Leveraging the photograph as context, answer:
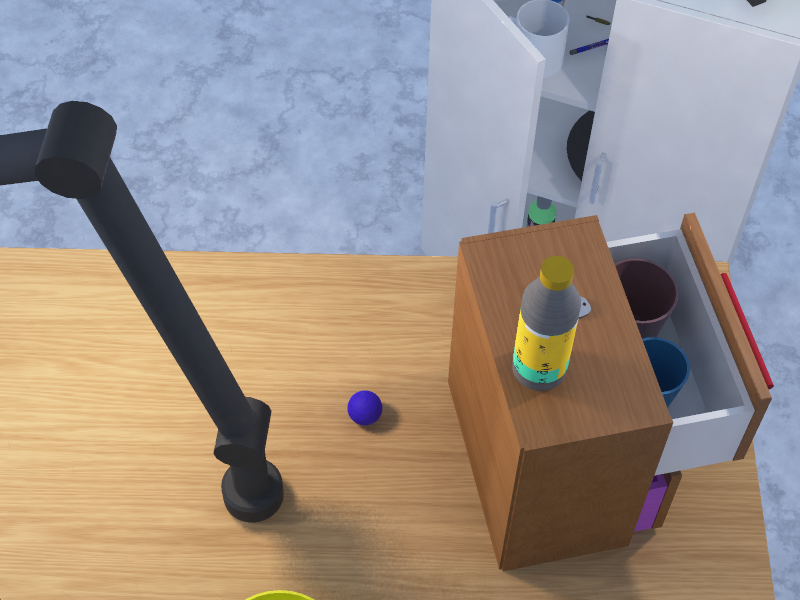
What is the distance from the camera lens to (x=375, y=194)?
9.776 feet

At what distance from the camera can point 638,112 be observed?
234.3 centimetres

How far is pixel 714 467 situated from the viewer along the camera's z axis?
1695mm

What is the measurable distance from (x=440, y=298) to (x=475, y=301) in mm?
354

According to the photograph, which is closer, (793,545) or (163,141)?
(793,545)

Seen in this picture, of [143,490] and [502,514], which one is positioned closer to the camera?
[502,514]

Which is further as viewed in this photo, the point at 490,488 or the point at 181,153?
the point at 181,153

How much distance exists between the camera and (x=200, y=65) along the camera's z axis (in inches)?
125.11

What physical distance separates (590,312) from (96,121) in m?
0.570

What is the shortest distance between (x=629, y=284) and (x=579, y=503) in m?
0.259

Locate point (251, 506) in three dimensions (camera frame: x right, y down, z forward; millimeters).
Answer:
(-171, 238, 1621)

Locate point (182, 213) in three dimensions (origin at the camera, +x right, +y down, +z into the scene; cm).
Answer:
(-45.6, -18.2, 294.6)

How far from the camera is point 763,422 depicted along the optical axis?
2686mm

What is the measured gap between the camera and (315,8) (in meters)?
3.281

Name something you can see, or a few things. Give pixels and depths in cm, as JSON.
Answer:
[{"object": "bottle", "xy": [547, 326], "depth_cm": 130.7}]

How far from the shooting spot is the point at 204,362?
1.385m

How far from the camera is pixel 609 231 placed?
8.608 feet

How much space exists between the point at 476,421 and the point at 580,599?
0.235 metres
